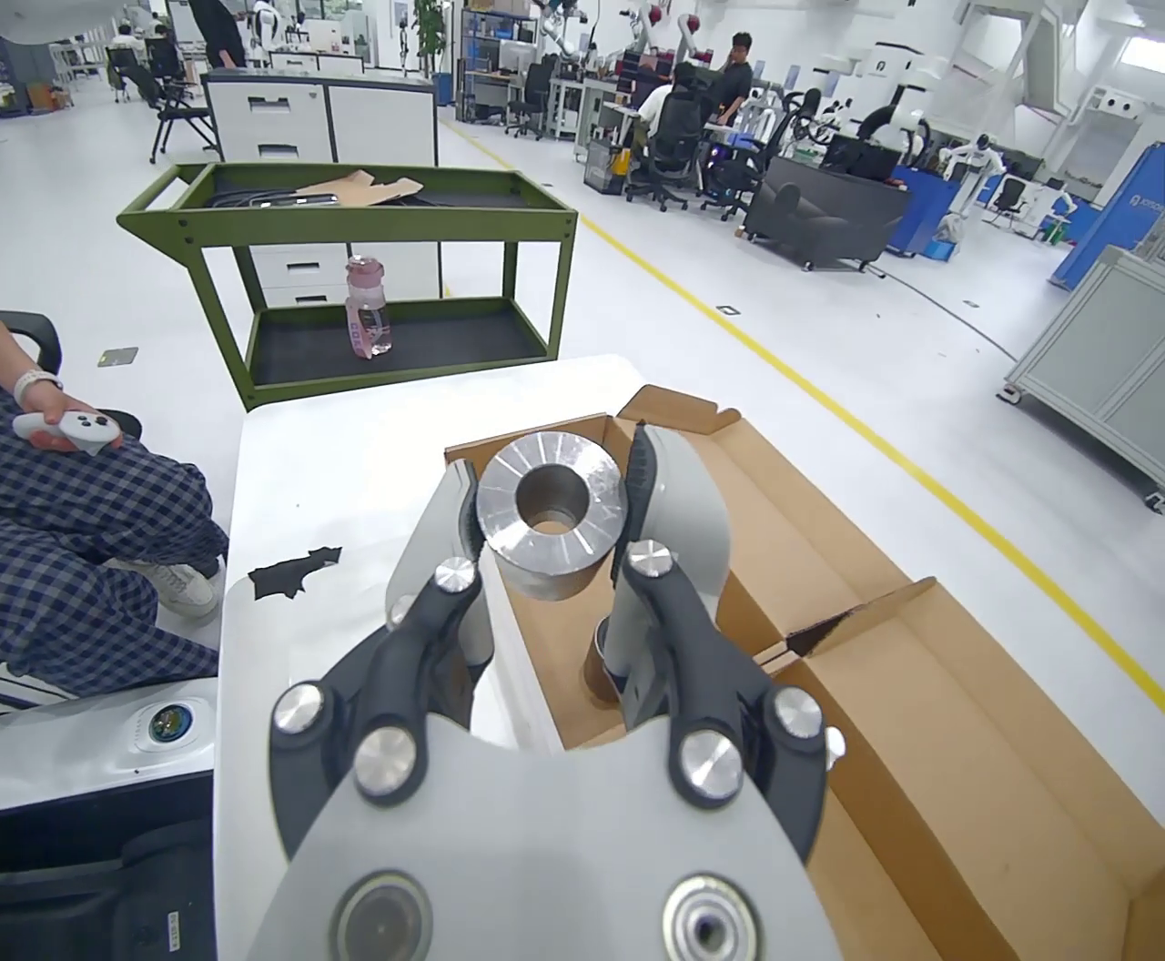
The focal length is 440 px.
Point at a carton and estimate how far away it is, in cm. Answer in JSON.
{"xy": [977, 832], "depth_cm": 27.4}
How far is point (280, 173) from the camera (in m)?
0.885
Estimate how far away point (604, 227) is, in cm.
328.4
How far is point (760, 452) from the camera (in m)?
0.625
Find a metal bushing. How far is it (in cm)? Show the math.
Location: (564, 559)
Opposite edges: (488, 544), (622, 480)
Apparent size = sqrt((622 - 488)^2 + (544 - 480)^2) = 148 px
Actual size ≈ 3.9 cm
Distance from the camera = focal length * actual size / apparent size = 440 * 3.9 / 148 = 11.6 cm
